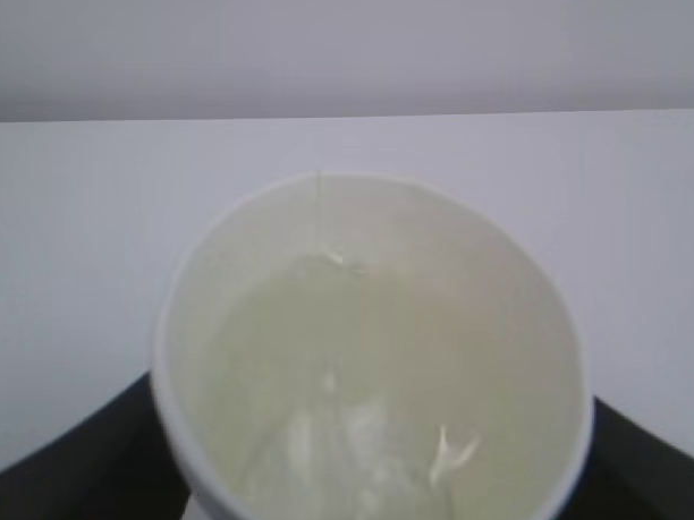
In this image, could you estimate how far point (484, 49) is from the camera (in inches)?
13.34

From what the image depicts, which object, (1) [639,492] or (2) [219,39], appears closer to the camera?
(1) [639,492]

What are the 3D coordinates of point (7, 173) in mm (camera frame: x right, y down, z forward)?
(-155, -40, 255)

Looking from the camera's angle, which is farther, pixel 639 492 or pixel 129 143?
pixel 129 143

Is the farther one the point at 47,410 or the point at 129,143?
the point at 129,143

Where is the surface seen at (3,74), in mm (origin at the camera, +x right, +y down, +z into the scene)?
(-185, -100, 299)

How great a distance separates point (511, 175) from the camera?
287mm

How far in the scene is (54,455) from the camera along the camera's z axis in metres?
0.077

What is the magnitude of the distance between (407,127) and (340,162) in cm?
5.8

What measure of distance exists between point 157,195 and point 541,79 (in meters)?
0.255

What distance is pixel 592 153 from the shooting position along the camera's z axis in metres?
0.310

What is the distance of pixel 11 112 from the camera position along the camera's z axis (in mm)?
316

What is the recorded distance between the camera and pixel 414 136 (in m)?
0.311

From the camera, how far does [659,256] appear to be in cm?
24.2

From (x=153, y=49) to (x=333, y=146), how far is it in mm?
113

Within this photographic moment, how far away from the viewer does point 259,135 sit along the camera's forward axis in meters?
0.300

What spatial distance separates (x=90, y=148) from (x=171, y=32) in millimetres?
78

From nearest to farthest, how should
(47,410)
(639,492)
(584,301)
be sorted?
1. (639,492)
2. (47,410)
3. (584,301)

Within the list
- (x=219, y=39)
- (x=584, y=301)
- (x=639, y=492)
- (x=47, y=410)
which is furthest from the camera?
(x=219, y=39)

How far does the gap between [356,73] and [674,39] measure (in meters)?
0.204

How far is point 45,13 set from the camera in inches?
11.01

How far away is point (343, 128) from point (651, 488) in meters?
0.265

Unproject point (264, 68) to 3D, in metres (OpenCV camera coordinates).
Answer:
(-0.048, -0.112, 0.323)
